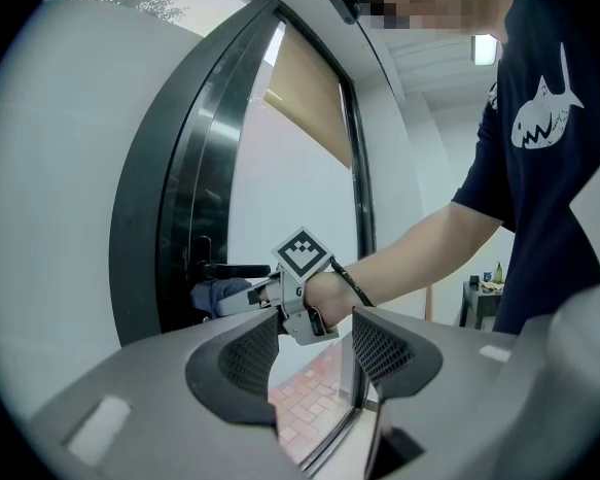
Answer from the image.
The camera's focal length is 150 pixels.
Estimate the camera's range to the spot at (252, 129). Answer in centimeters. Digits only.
34.4
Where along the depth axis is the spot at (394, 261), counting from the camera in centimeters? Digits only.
20.8
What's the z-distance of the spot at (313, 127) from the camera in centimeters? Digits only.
52.0
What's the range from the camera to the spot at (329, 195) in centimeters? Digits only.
59.7
